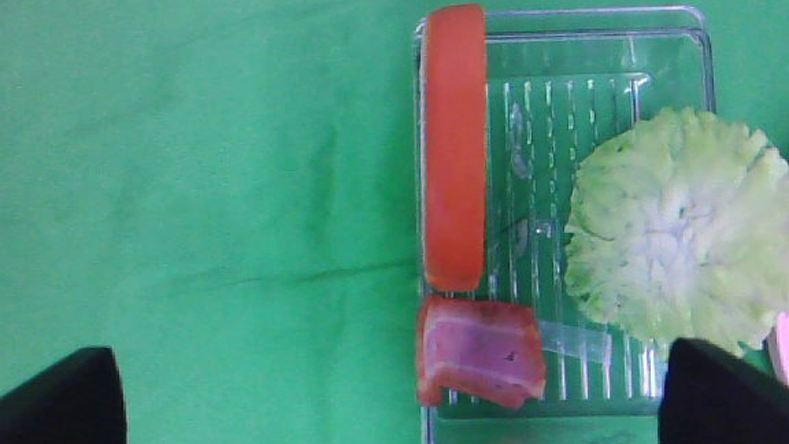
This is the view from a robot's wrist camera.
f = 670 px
Do I correct left or right to get aligned with the tray at (573, 74)? Tell me briefly. Confirmed: right.
wrist camera: gripper needs up or down to point at the tray at (573, 74)? Answer in a sentence. Go up.
Is the tray at (573, 74) still farther away than 0.35 m along the line the tool tip is pointing? Yes or no? No.
